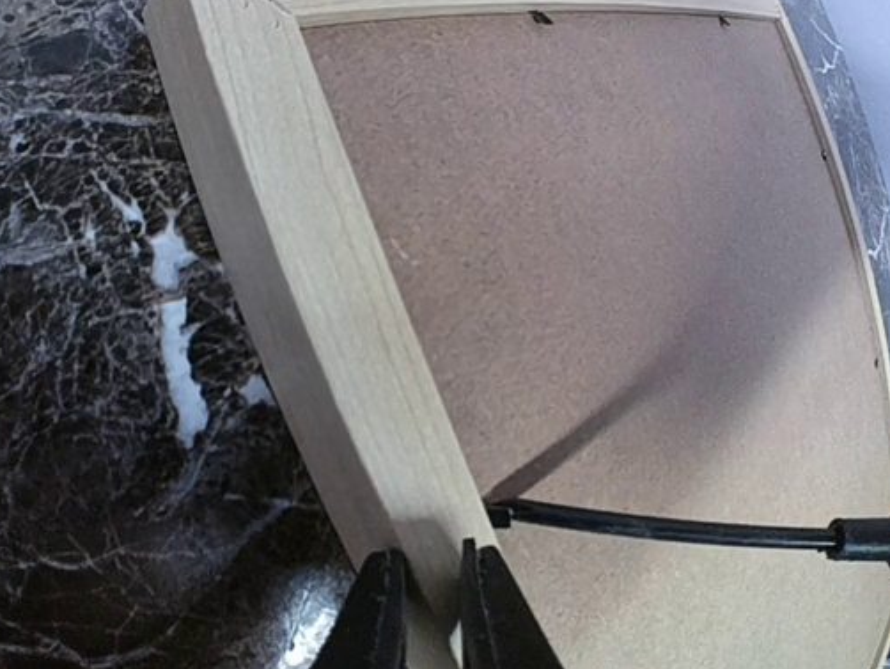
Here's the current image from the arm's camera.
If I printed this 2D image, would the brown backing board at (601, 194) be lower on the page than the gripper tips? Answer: no
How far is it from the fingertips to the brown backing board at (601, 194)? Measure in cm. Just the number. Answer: 9.9
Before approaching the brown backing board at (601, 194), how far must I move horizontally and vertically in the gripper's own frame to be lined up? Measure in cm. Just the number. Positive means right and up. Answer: [4.3, 4.0]
